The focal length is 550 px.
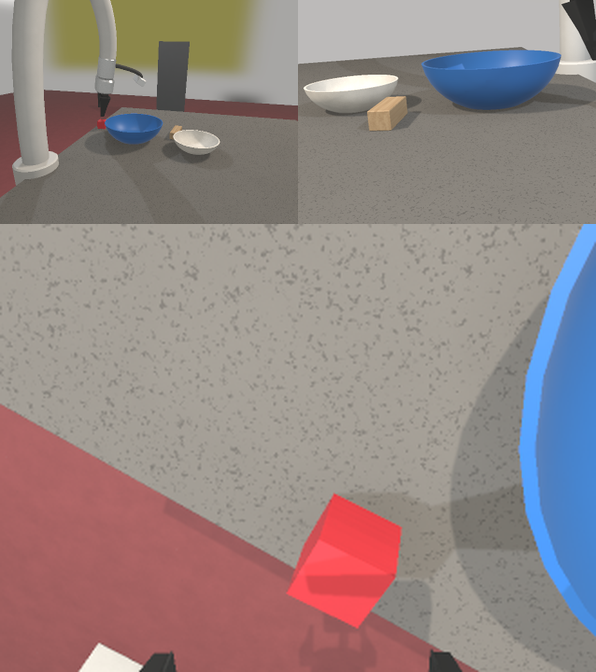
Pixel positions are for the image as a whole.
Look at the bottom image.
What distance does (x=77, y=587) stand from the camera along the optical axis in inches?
55.90

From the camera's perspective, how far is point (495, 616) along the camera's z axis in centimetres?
20.5

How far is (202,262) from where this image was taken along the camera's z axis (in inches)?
6.61

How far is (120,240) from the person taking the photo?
17.1cm

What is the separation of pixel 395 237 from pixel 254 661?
1.400 metres

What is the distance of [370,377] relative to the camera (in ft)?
0.564

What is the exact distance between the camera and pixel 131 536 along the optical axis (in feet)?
4.237

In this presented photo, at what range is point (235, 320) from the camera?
17.4 cm

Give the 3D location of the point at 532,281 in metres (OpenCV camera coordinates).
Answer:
(0.063, -0.045, 0.149)

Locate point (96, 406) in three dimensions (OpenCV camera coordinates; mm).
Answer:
(-71, -14, 201)

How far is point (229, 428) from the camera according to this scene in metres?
0.192
